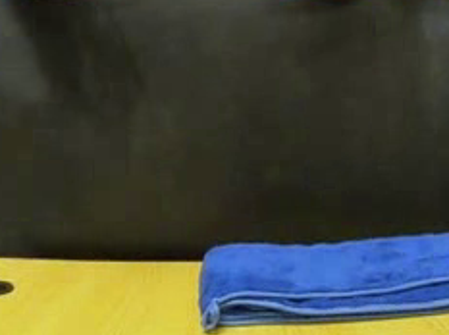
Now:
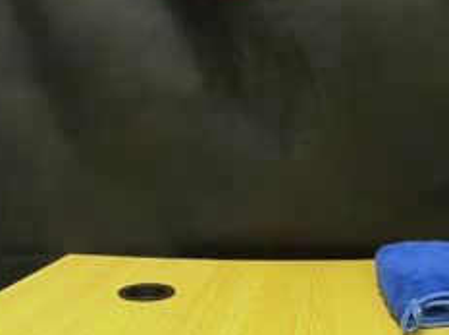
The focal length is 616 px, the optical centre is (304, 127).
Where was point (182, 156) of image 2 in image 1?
[26, 161]
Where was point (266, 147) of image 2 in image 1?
[102, 152]
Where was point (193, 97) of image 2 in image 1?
[35, 104]
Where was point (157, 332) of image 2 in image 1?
out of view
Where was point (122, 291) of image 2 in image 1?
out of view
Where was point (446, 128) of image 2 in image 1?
[273, 133]
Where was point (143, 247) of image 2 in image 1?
out of view
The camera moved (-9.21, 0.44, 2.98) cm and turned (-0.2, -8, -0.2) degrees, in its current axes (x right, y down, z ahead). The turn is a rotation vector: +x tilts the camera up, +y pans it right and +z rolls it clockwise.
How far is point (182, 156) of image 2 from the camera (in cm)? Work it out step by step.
Match in image 1: (26, 161)
Lens distortion: too large to triangulate
Estimated depth ≈ 67.4 cm
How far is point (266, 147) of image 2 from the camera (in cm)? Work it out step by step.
Match in image 1: (102, 152)
Lens distortion: too large to triangulate
Estimated depth ≈ 66.9 cm
